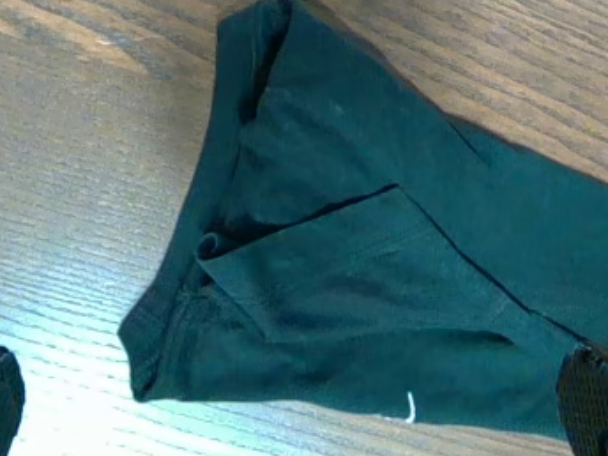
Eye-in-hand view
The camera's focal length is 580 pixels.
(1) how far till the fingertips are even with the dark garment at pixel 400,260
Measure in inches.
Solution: 6.8 inches forward.
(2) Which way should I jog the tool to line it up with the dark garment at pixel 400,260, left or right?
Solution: Right, judging by the image.
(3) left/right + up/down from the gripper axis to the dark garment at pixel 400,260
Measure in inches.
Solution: Go 2.2 inches right and 3.8 inches down.
